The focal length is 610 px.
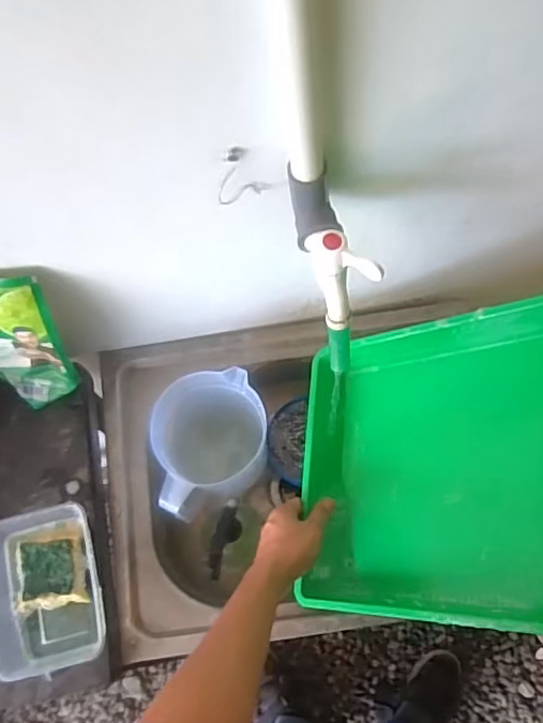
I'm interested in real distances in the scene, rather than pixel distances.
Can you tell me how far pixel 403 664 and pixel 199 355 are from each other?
87.7 centimetres

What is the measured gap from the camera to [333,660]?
4.203ft

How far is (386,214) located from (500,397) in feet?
0.728

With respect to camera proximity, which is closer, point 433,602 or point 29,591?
point 433,602

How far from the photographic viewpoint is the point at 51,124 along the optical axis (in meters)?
0.468

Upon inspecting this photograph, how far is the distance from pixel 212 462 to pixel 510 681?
88.8cm

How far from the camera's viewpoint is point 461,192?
0.621 m

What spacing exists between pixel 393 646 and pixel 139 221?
1.085 meters

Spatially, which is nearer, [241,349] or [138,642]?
[138,642]

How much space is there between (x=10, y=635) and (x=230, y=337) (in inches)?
17.50

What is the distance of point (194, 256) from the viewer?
672 mm

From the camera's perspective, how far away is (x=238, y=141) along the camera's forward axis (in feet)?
1.645

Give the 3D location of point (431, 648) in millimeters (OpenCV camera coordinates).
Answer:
(350, 629, 1251)

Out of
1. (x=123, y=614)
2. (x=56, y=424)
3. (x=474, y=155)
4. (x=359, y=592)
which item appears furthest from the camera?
(x=56, y=424)

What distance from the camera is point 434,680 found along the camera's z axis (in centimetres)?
118.6

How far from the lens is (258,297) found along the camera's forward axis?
768mm

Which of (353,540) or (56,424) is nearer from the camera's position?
(353,540)

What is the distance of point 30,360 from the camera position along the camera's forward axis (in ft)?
2.362

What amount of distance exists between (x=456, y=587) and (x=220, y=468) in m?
0.381

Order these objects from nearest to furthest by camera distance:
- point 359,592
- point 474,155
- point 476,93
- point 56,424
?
point 476,93 → point 474,155 → point 359,592 → point 56,424

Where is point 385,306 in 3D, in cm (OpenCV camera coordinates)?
(15.3, -7.0, 82.0)

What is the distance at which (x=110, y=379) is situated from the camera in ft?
2.734

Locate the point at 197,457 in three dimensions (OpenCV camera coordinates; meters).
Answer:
(-0.099, 0.134, 0.836)
